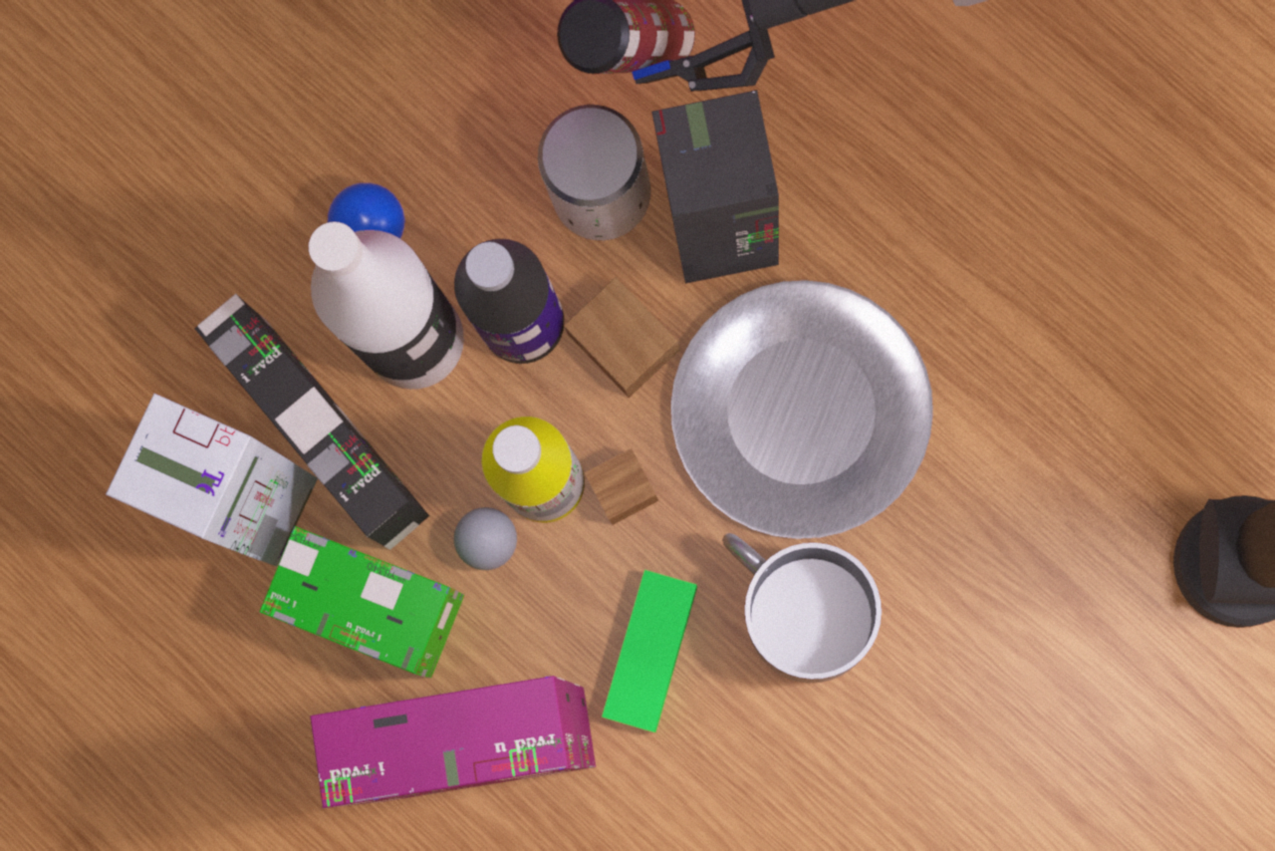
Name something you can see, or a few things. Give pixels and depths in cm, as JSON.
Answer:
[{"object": "block", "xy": [649, 651], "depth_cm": 157.9}, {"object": "box", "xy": [362, 603], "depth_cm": 154.4}]

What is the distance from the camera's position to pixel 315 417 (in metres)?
1.545

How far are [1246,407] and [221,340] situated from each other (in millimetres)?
735

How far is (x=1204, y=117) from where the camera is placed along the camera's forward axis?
163.6cm

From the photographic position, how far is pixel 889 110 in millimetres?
1652

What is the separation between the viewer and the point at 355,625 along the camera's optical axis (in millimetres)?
1542

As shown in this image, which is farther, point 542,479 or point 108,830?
point 108,830

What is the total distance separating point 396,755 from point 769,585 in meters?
0.341

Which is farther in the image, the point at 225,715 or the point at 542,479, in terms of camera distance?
the point at 225,715

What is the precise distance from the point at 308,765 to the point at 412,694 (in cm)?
9.1

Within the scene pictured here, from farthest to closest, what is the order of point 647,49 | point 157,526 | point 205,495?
point 157,526, point 647,49, point 205,495

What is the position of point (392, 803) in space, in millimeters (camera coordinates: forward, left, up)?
(1598, 176, -272)

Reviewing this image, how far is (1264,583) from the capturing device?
1452 millimetres

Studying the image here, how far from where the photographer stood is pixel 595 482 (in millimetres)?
1585

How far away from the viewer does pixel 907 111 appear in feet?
5.416

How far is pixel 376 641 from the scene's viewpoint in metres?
1.539

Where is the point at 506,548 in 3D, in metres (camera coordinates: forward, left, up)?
(1.585, 0.094, -0.088)

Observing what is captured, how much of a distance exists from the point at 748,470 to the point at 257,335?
0.365 m
